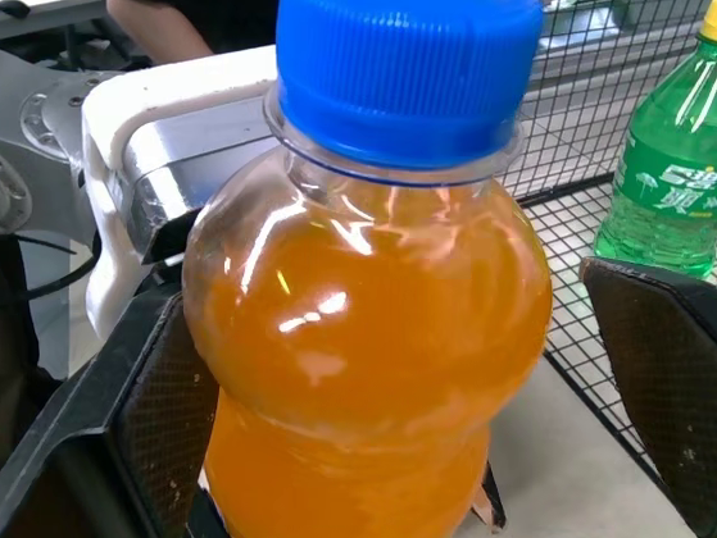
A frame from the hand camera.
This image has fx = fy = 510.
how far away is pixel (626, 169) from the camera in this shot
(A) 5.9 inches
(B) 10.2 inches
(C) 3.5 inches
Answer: (B) 10.2 inches
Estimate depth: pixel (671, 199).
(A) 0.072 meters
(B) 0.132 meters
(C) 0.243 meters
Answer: (C) 0.243 meters
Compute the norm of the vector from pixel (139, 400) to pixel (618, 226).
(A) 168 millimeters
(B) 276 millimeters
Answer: (B) 276 millimeters
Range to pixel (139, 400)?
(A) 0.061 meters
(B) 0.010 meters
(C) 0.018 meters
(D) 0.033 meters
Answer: (A) 0.061 meters
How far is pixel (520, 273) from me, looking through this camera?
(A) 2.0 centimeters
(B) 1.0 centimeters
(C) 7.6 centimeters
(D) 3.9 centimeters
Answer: (C) 7.6 centimeters
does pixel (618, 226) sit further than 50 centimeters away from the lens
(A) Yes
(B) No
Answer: (B) No
